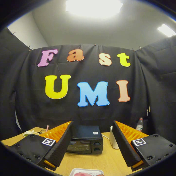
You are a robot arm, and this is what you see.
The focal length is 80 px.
- the plastic bottle located at [139, 125] / the black toaster oven located at [86, 142] distance (mm): 474
- range offset the spot at pixel [81, 38] behind the plastic bottle located at [139, 125] (mm): 1660
- the black toaster oven located at [86, 142] camera depth (mm): 319
- the spot at pixel [130, 68] depth (from camera) (mm): 1009
- measured depth of the spot at pixel [43, 104] (mm): 817
